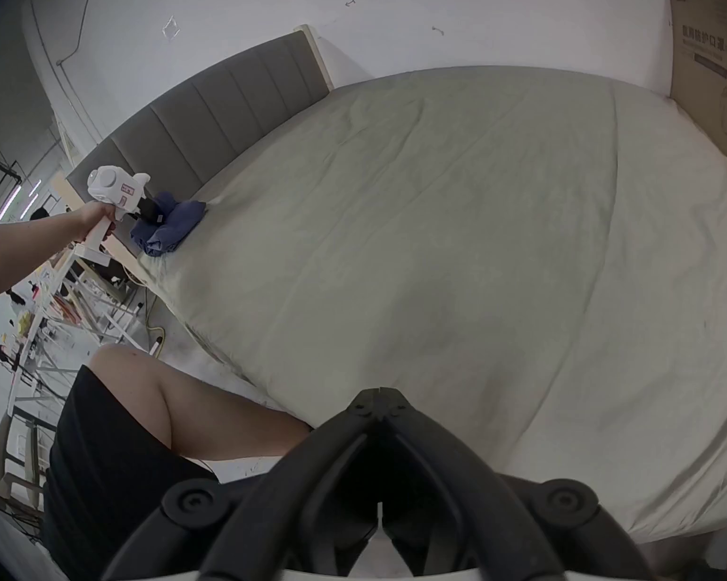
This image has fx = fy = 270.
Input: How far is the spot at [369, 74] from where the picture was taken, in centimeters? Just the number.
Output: 97.6
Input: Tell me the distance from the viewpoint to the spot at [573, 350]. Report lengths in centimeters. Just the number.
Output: 15.8
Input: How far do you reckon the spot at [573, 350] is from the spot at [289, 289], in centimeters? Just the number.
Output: 28.4
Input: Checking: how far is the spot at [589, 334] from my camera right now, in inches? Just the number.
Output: 6.2
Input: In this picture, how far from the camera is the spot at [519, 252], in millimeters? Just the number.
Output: 223
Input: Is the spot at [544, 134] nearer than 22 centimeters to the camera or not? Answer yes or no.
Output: no
